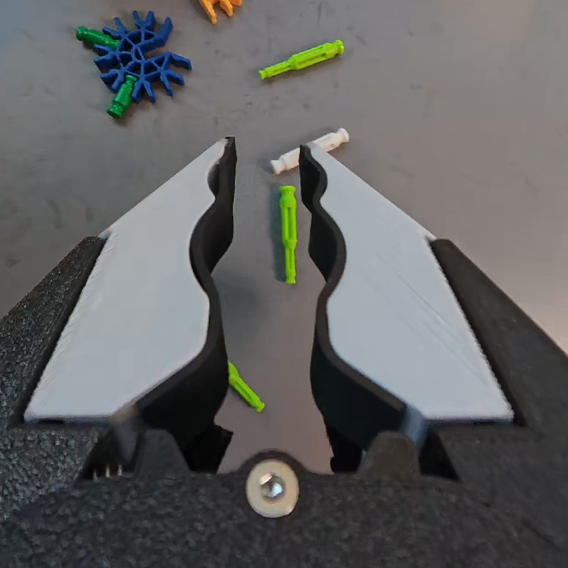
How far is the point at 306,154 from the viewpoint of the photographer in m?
0.123

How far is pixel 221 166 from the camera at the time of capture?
118mm

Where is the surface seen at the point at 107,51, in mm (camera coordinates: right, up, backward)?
(-70, 93, -164)

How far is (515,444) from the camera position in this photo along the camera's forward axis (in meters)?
0.066

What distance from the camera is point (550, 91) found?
0.189 meters

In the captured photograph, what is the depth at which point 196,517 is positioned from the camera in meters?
0.055

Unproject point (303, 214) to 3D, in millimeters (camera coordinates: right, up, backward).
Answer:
(7, 30, -178)

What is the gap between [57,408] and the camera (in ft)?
0.222

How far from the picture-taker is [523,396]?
72 mm

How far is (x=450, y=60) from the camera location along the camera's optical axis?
0.604 feet

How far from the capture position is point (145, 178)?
0.562 ft
